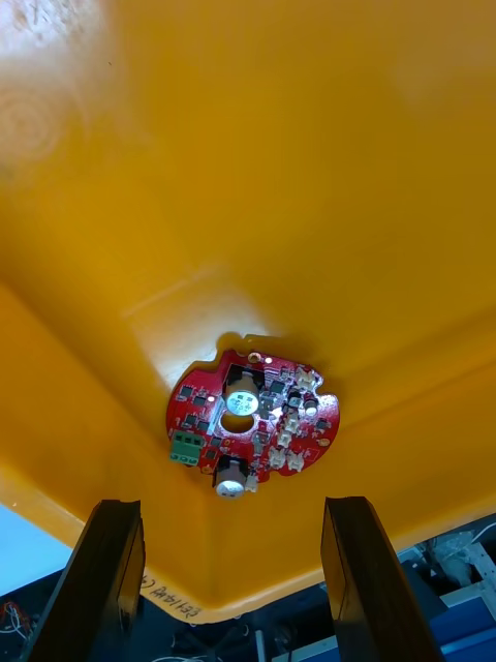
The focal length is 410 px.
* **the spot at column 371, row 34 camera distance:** 0.14 m.
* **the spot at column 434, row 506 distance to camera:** 0.19 m.
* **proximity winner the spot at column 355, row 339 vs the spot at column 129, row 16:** The spot at column 129, row 16.
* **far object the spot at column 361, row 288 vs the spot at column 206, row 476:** The spot at column 206, row 476.
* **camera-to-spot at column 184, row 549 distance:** 0.21 m.
